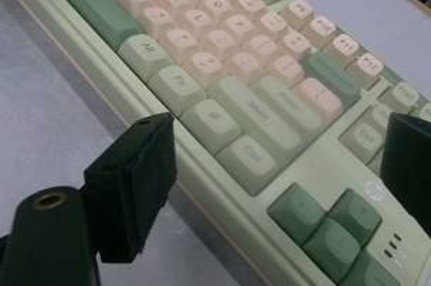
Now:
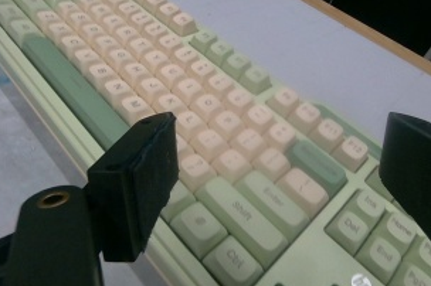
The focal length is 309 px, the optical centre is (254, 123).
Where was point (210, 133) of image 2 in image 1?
[221, 34]
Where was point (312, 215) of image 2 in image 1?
[328, 123]
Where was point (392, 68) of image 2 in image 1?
[397, 7]
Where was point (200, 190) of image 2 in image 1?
[213, 86]
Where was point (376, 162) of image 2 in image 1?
[389, 84]
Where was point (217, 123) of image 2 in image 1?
[228, 26]
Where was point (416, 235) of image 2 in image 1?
hidden
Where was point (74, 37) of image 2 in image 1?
out of view
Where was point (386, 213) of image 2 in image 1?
hidden
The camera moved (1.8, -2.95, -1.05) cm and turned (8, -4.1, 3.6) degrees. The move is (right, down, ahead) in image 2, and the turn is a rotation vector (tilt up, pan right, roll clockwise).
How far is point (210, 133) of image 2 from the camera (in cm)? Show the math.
Match in image 1: (221, 34)
Lens distortion: small
Corrected for the turn = (221, 34) rotated by (-8, 4.1, -3.6) degrees = (240, 81)
Parallax in y = 81 − 133 = -52 px
Pixels from centre = 81 − 123 = -42 px
Depth = (focal length × move down − pixels from centre × move ahead) / parallax = (309 × (-2.95) − (-42) × (-1.05)) / (-52) = (-911.55 − 44.1) / (-52) = -955.65 / (-52) = 18.4 cm
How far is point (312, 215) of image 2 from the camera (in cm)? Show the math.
Match in image 1: (328, 123)
Lens distortion: small
Corrected for the turn = (328, 123) rotated by (-8, 4.1, -3.6) degrees = (354, 161)
Parallax in y = 161 − 215 = -54 px
Pixels from centre = 161 − 123 = 38 px
Depth = (focal length × move down − pixels from centre × move ahead) / parallax = (309 × (-2.95) − 38 × (-1.05)) / (-54) = (-911.55 − (-39.9)) / (-54) = -871.65 / (-54) = 16.1 cm
